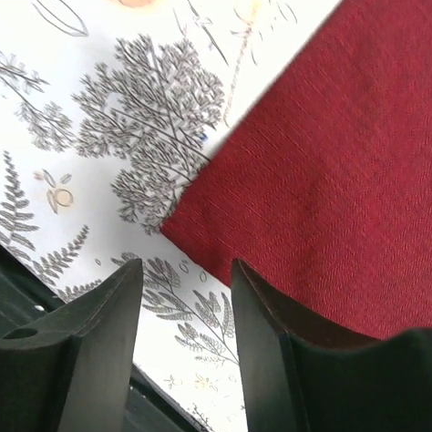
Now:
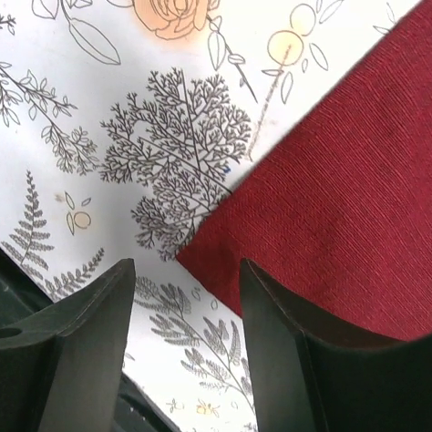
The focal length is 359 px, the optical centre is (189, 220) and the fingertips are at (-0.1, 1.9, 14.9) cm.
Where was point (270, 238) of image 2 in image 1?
[253, 205]
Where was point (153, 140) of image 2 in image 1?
[127, 111]
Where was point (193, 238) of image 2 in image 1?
[176, 209]
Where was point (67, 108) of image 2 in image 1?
[39, 83]
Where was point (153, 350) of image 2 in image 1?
[148, 327]
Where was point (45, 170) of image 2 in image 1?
[22, 149]
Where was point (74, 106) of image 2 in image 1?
[45, 81]
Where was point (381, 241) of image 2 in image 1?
[365, 200]
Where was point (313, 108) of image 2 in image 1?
[285, 67]
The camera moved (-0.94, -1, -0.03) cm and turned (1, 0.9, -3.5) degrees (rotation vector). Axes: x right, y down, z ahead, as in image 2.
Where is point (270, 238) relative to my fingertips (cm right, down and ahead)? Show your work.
Match in image 1: (253, 205)
Lens distortion: small
With the camera's turn undone = (253, 205) rotated by (-1, -0.9, 3.5) degrees = (248, 215)
Parallax in y = 215 - 238 = -23 px
Pixels from centre = 215 - 220 = -5 px
Depth = (focal length · move down - pixels from centre · move ahead) / parallax = (359 · (-1) - (-5) · (-0.03)) / (-23) = (-359 - 0.15) / (-23) = -359.15 / (-23) = 15.6 cm
Right of the camera = (x - centre x) · depth / focal length = (270 - 189) · 15.6 / 359 = 3.5 cm
Down from the camera = (y - centre y) · depth / focal length = (238 - 220) · 15.6 / 359 = 0.8 cm
From the fingertips = (right, down, depth) - fingertips = (3.5, 0.8, 15.6) - (-0.1, 1.9, 14.9) = (3.6, -1.1, 0.7) cm
Is that point where the fingertips would close? maybe
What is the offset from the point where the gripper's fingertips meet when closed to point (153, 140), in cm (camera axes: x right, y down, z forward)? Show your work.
Match in image 1: (127, 111)
Lens distortion: small
With the camera's turn undone = (127, 111) rotated by (-1, -0.9, 3.5) degrees = (128, 114)
Parallax in y = 114 - 140 = -26 px
Pixels from centre = 114 - 220 = -106 px
Depth = (focal length · move down - pixels from centre · move ahead) / parallax = (359 · (-1) - (-106) · (-0.03)) / (-26) = (-359 - 3.18) / (-26) = -362.18 / (-26) = 13.9 cm
Right of the camera = (x - centre x) · depth / focal length = (153 - 189) · 13.9 / 359 = -1.4 cm
Down from the camera = (y - centre y) · depth / focal length = (140 - 220) · 13.9 / 359 = -3.1 cm
From the fingertips = (right, down, depth) - fingertips = (-1.4, -3.1, 13.9) - (-0.1, 1.9, 14.9) = (-1.3, -5.0, -1.0) cm
Is that point where the fingertips would close? no
